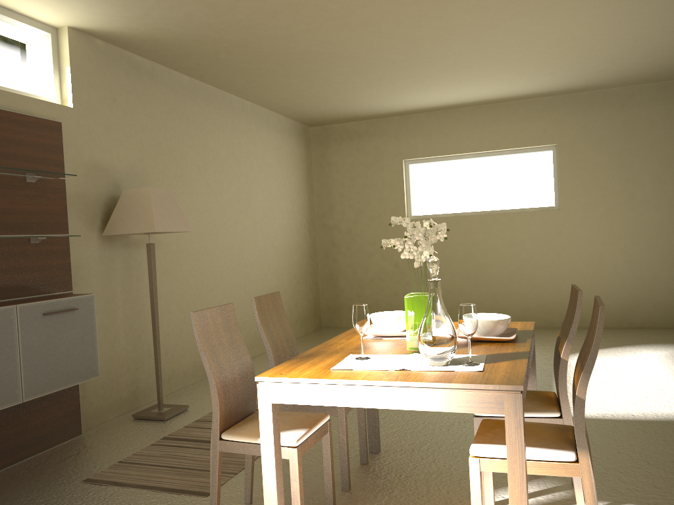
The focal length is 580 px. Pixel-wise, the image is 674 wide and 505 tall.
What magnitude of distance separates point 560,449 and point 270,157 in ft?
18.9

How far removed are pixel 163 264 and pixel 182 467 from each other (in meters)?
2.22

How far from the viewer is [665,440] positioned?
349 centimetres

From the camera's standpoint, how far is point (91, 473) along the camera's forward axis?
3.47 meters

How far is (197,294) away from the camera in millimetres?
5727

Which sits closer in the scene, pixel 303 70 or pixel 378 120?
pixel 303 70

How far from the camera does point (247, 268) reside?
6673mm

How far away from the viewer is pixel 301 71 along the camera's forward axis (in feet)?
19.0

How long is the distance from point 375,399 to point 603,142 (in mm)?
6381

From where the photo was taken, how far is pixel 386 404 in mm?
2102

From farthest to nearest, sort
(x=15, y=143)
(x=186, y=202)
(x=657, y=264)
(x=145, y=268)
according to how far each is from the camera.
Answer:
(x=657, y=264) → (x=186, y=202) → (x=145, y=268) → (x=15, y=143)

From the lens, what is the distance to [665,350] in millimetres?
5937

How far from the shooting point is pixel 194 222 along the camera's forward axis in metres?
5.73

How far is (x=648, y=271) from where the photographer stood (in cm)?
718

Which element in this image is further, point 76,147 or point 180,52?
point 180,52

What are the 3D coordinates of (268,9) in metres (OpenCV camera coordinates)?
(-0.49, -1.76, 4.21)

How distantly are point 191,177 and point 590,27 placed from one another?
3.84 metres

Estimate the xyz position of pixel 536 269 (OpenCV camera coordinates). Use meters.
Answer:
(2.61, 0.22, 7.63)

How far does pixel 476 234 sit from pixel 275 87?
3357 millimetres

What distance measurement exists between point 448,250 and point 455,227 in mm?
336

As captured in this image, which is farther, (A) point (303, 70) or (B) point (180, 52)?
(A) point (303, 70)

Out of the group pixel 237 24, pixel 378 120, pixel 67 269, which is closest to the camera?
pixel 67 269

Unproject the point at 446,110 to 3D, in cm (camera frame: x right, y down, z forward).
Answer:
(149, -194, 795)
